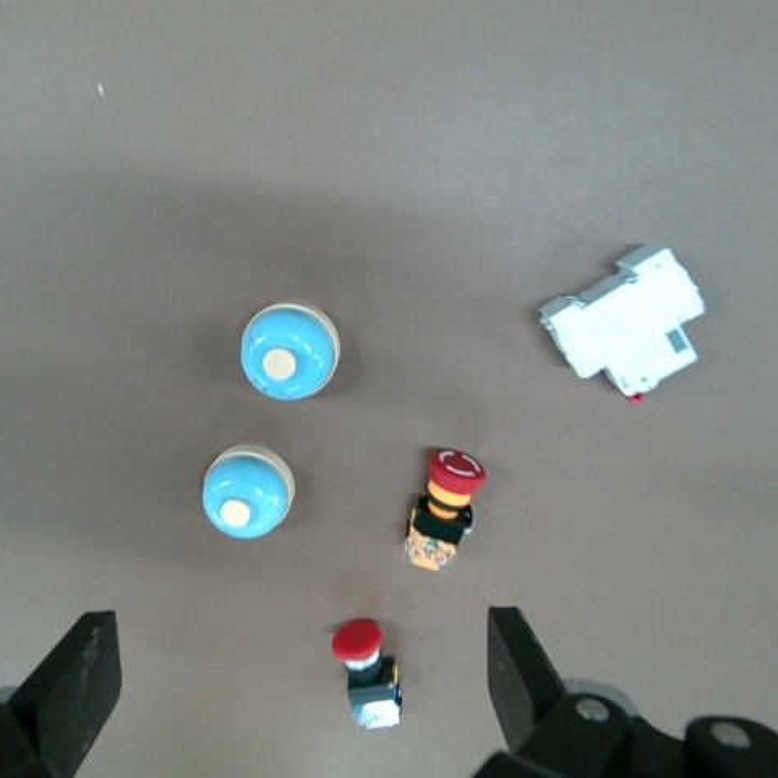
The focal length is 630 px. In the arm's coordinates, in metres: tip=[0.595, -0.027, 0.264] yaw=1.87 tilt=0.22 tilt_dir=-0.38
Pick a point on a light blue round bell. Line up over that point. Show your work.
Light blue round bell: at (292, 344)
Spot straight below the gripper: (378, 369)
Gap right in the picture ~ -0.049 m
Gap up in the picture ~ 0.025 m
Picture right, in the arm's axes = (cos(yaw), sin(yaw)) = (cos(1.87), sin(1.87)) = (-0.295, 0.956)
Picture up, in the arm's axes = (-sin(yaw), cos(yaw)) = (-0.956, -0.295)
Move = gap right * picture right + gap up * picture up = -0.049 * (-0.295, 0.956) + 0.025 * (-0.956, -0.295) = (-0.009, -0.054) m
Target = tip + move = (0.595, -0.027) + (-0.009, -0.054) = (0.586, -0.081) m
Distance to move = sqrt((-0.009)**2 + (-0.054)**2) = 0.055 m
Already lined up (within 0.02 m)? 0.055 >= 0.02, so no
